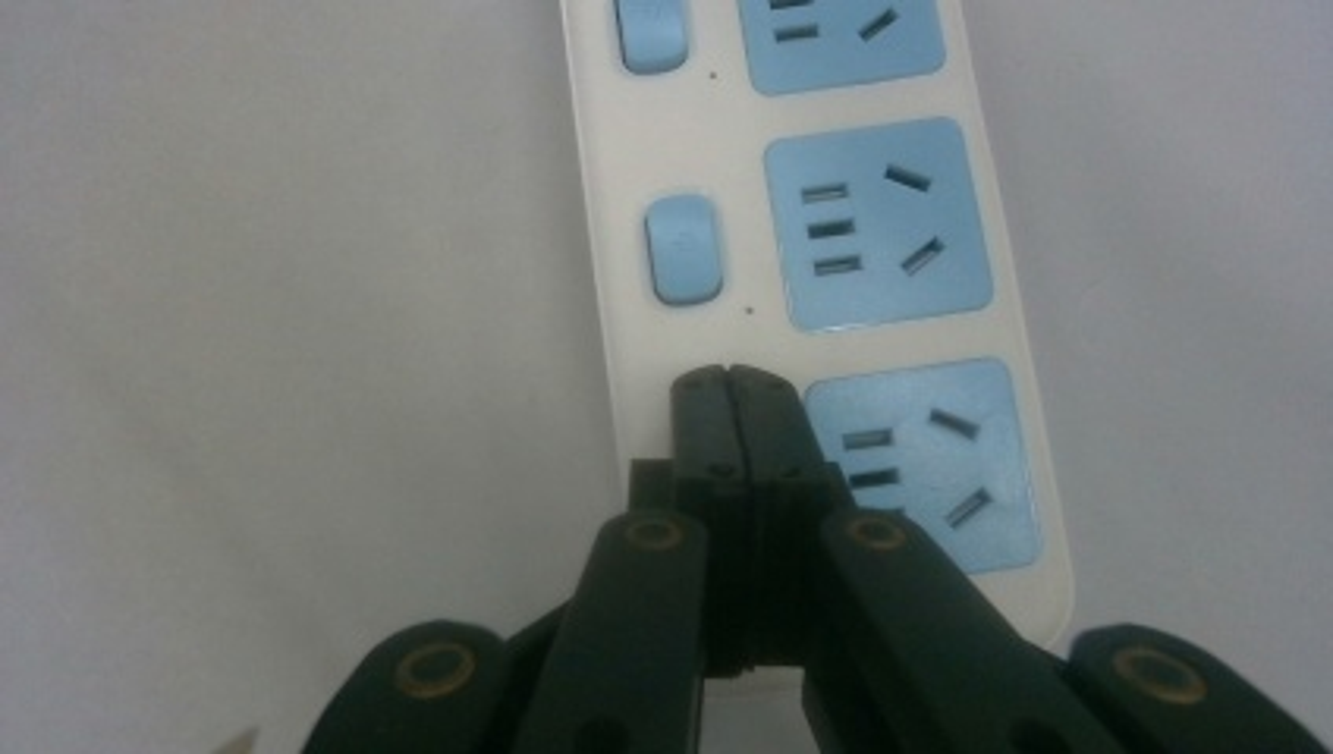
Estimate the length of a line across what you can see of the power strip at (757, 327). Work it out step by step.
True span ~ 6.9 cm
Edge pixels: (607, 347), (1016, 295)
Span in the image = sqrt((1016 - 607)**2 + (347 - 295)**2) = 412 px
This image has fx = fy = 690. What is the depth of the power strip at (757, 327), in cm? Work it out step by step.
Depth = focal length * true span / span in the image = 690 * 6.9 / 412 = 11.6 cm
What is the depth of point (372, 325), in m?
0.14
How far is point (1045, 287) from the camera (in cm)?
14.3
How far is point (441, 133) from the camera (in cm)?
14.9
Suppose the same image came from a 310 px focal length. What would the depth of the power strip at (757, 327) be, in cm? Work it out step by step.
Depth = focal length * true span / span in the image = 310 * 6.9 / 412 = 5.2 cm
